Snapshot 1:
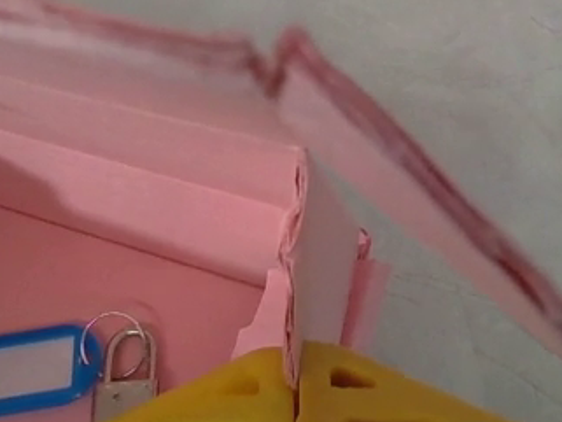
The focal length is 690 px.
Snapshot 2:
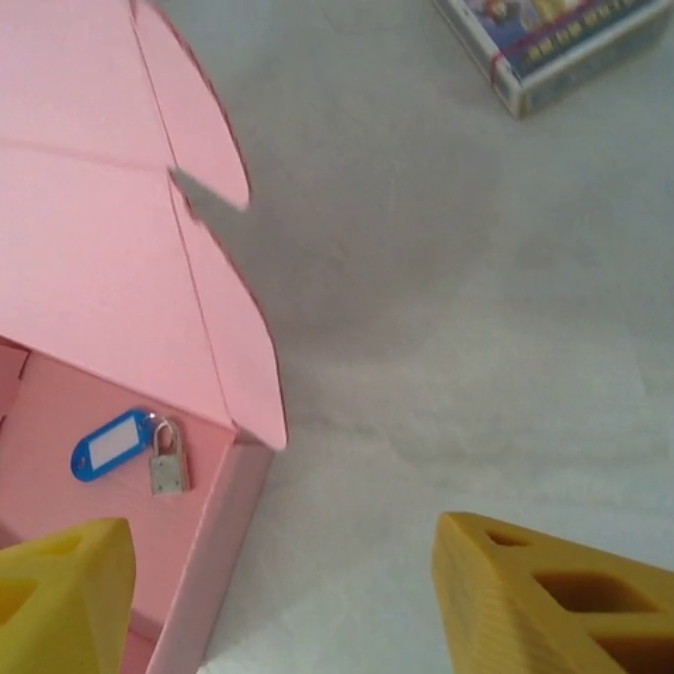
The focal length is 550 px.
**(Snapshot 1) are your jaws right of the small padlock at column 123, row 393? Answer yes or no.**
yes

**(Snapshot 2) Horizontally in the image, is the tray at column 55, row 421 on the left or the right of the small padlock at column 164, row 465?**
left

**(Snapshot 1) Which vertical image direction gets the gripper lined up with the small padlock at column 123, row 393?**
down

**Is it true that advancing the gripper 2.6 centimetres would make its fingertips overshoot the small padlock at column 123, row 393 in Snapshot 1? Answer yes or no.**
no

